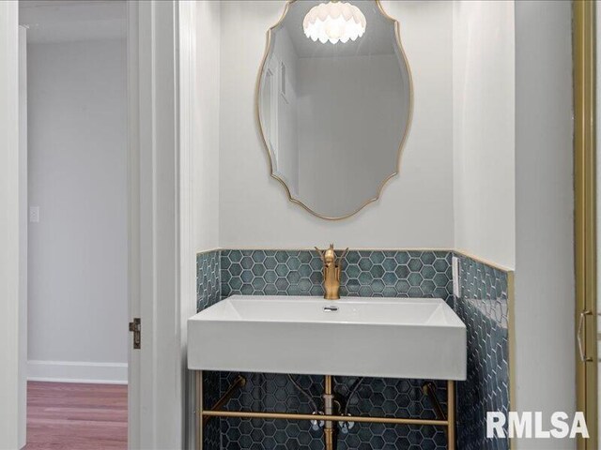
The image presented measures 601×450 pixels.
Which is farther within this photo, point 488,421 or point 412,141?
point 412,141

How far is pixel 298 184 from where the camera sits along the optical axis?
6.85ft

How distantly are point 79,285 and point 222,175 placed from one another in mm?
1854

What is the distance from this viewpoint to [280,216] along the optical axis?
2098mm

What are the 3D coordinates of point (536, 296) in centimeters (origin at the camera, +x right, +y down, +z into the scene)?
(56, 17, 124)

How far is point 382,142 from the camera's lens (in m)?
2.05

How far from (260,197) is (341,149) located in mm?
379

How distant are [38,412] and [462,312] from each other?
2447 millimetres

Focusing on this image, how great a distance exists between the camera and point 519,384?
123 centimetres

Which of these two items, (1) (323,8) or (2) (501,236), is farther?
(1) (323,8)

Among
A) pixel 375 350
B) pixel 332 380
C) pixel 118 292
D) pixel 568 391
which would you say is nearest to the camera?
pixel 568 391

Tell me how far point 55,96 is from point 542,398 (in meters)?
3.43

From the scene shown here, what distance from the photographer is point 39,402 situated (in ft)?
10.2

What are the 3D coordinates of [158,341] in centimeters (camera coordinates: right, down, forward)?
(-44, 36, 161)

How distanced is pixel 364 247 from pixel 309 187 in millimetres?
324

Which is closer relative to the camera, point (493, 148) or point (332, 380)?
point (493, 148)

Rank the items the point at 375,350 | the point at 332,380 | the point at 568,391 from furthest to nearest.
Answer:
the point at 332,380 > the point at 375,350 > the point at 568,391

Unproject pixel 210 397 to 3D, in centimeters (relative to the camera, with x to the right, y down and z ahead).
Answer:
(-33, 63, 188)

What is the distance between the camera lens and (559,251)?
124 centimetres

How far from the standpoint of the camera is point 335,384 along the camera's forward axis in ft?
6.56

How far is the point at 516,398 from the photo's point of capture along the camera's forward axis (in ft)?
4.04

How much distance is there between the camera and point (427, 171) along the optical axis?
6.68 ft

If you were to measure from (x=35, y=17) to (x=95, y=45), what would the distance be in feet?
1.64
